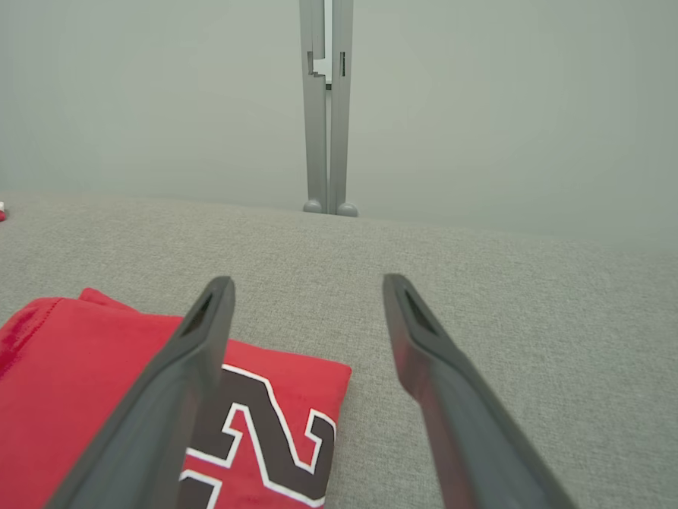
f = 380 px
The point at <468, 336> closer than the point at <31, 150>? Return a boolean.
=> true
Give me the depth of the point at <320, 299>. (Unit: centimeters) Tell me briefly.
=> The range from the camera to the point at <320, 299> is 29.9 centimetres.
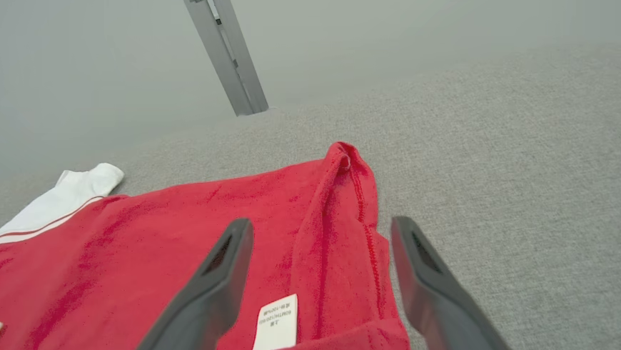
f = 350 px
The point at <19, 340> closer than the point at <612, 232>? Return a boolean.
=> false
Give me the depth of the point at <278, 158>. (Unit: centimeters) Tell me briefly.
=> The range from the camera to the point at <278, 158> is 33.8 centimetres.
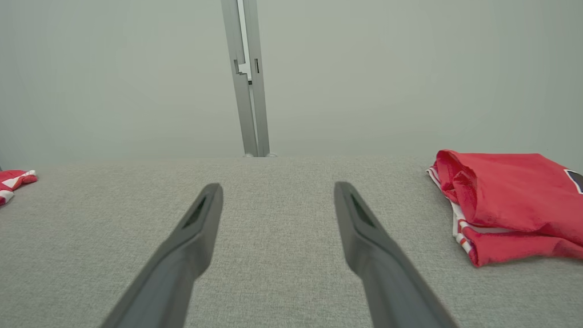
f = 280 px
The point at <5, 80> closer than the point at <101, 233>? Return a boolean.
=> false
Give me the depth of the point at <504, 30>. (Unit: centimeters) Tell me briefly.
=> The range from the camera to the point at <504, 30> is 64.3 centimetres.
